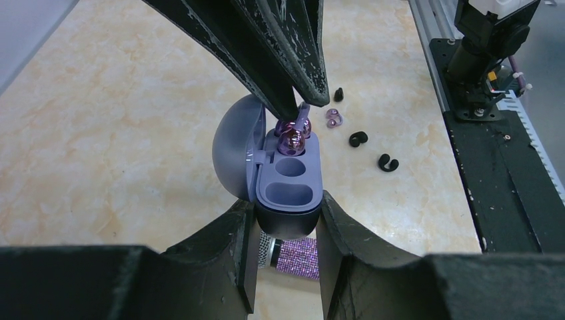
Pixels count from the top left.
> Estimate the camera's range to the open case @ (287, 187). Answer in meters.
0.116
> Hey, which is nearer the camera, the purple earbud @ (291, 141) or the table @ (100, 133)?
purple earbud
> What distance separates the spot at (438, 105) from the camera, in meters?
0.460
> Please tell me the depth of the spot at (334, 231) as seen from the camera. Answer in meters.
0.091
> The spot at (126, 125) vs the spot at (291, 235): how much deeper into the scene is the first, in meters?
0.315
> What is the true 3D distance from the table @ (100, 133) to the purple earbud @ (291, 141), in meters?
0.402
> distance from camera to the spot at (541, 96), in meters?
0.471
